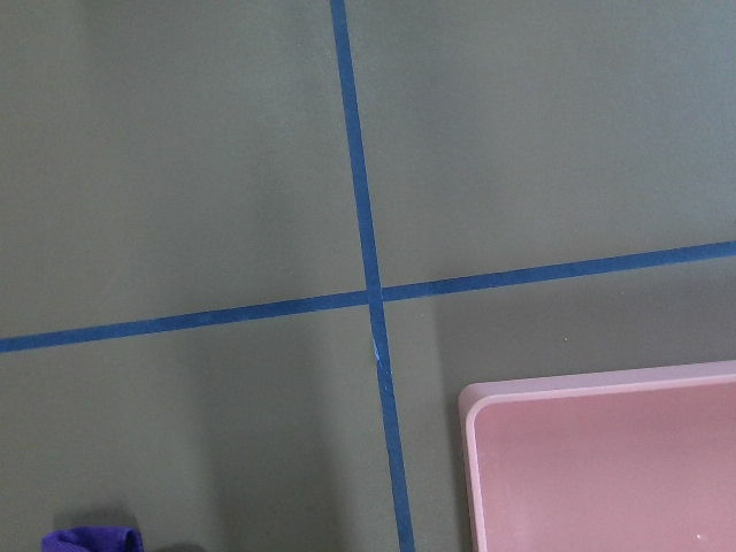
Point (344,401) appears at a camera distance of 369 mm.
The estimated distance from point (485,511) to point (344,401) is 120 mm.
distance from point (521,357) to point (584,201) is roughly 117 mm
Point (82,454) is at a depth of 374 mm.
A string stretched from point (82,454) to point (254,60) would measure 306 mm.
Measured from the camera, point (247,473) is 368 mm away.
